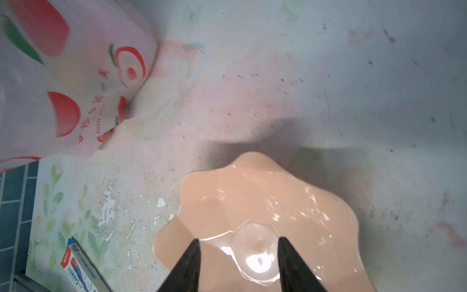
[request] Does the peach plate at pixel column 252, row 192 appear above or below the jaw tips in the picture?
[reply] above
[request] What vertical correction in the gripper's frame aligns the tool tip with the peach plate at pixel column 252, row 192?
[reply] 5.7cm down
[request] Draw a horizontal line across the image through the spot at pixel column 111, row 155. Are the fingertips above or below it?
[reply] below
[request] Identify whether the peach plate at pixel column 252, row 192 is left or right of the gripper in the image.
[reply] right
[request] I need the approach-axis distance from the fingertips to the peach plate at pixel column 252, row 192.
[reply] approximately 11.3cm
